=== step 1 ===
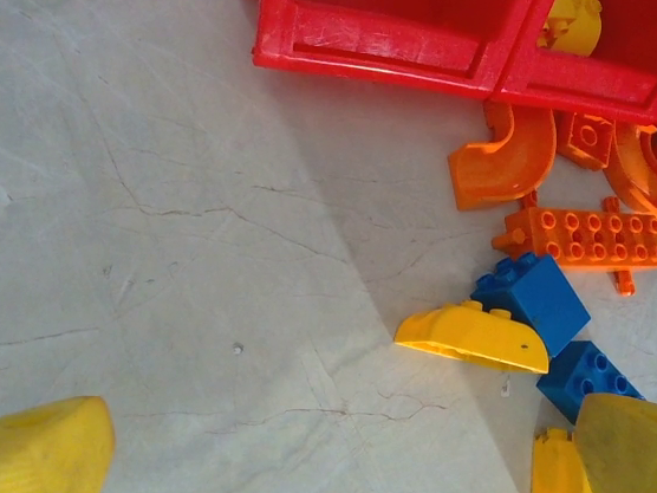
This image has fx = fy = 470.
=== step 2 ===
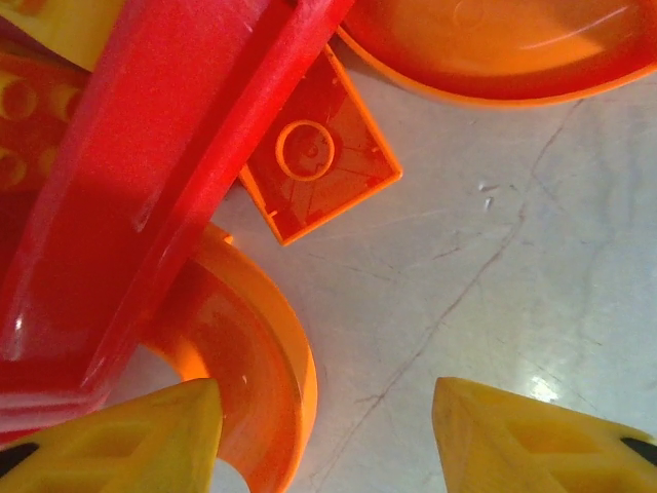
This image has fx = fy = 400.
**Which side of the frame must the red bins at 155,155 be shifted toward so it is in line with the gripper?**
right

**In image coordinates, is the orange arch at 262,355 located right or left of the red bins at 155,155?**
right

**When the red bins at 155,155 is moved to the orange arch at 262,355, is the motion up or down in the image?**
down

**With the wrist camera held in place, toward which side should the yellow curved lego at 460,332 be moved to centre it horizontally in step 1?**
left

